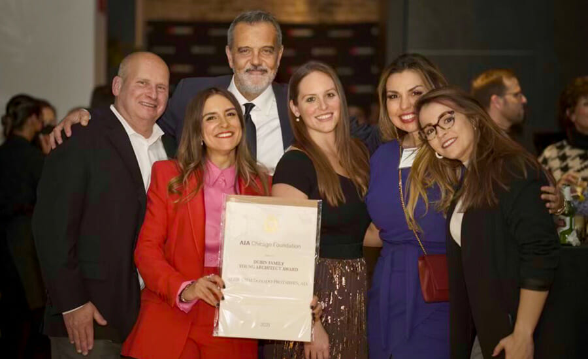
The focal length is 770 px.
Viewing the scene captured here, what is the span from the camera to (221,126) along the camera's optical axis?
304 cm

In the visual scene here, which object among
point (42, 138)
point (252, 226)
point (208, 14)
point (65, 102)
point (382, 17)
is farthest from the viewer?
point (208, 14)

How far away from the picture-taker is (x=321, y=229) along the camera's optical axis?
3051 mm

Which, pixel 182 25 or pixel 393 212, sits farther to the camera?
pixel 182 25

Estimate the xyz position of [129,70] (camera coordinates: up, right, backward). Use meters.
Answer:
(0.49, -0.73, -3.42)

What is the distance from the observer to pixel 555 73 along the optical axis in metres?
7.20

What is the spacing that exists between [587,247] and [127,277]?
1.84 m

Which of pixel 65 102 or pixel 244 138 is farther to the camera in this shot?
pixel 65 102

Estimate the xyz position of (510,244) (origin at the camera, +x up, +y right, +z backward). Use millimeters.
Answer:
(-221, 737, -2615)

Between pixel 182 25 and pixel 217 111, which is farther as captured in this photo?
pixel 182 25

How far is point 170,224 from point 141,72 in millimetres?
794

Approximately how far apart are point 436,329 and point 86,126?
5.40 ft

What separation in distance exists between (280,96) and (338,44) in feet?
21.6

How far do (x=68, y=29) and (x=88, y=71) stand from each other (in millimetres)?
470

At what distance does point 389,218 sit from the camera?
305cm

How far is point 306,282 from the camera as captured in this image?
9.05ft

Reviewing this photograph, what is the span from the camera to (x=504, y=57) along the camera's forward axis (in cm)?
722

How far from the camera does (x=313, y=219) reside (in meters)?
2.75

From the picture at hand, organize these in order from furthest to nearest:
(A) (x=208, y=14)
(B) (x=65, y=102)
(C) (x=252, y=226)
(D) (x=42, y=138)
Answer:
(A) (x=208, y=14), (B) (x=65, y=102), (D) (x=42, y=138), (C) (x=252, y=226)

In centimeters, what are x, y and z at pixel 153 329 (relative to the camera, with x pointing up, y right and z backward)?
(-57, -54, -293)

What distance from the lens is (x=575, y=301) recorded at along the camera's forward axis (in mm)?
2879

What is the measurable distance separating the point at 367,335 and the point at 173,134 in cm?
135

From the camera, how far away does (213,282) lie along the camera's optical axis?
2.76m
